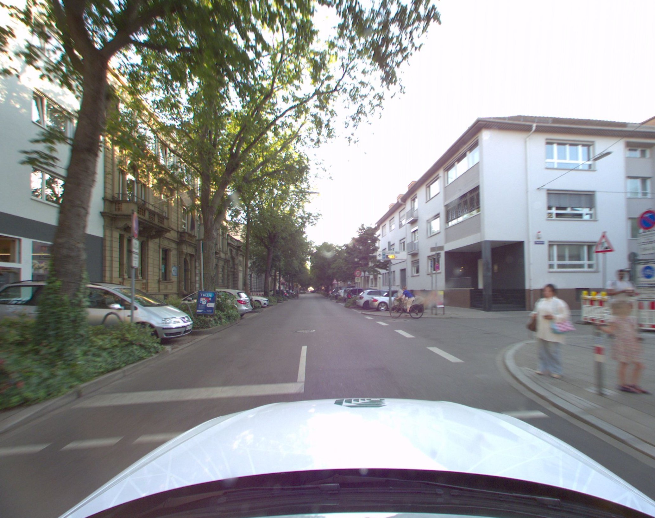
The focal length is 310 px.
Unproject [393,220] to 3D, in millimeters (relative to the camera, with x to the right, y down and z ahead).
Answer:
(8362, -4581, 37666)

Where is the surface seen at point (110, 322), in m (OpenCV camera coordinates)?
(-5.49, 1.63, 8.37)

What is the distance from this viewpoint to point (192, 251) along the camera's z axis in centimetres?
2661

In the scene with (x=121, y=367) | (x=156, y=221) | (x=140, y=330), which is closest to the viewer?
(x=121, y=367)

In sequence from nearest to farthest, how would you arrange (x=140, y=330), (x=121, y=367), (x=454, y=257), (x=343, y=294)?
(x=121, y=367)
(x=140, y=330)
(x=454, y=257)
(x=343, y=294)

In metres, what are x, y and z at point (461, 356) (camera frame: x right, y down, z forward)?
(2.96, 2.10, 6.33)

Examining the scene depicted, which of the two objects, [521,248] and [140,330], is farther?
[521,248]

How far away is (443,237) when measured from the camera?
74.0 ft

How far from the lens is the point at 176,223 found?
24.7 m

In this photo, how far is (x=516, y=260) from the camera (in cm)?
1767

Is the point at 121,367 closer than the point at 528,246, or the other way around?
the point at 121,367

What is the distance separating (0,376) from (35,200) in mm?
11238

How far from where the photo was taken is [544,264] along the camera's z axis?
1681cm

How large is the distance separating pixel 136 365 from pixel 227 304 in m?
7.51

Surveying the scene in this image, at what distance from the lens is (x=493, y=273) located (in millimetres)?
19974

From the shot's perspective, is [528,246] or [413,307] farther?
[528,246]

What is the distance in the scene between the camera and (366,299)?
22068 mm

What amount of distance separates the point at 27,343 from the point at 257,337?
4988mm

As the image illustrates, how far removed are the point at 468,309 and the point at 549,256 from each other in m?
5.48

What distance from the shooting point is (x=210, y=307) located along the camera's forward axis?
1211cm

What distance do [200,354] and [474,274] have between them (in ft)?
66.4

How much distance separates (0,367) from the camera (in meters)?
4.37

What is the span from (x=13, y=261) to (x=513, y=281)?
24300mm
